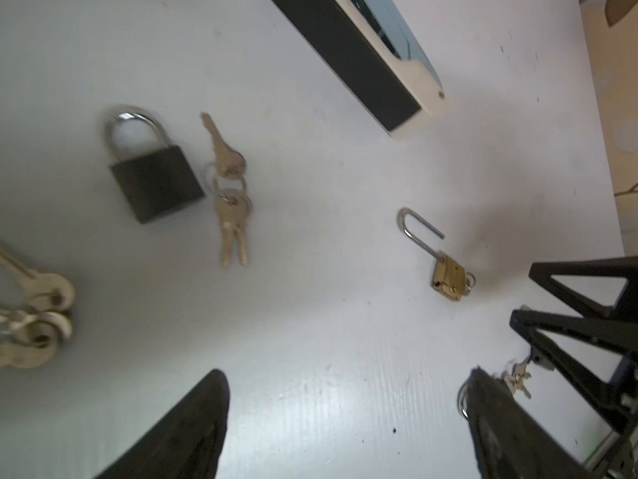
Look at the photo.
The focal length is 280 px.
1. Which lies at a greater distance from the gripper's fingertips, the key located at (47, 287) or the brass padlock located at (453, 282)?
The brass padlock.
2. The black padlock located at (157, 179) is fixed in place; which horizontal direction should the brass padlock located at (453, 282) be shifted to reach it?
Left.
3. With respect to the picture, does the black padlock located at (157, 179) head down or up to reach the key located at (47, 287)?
Down.
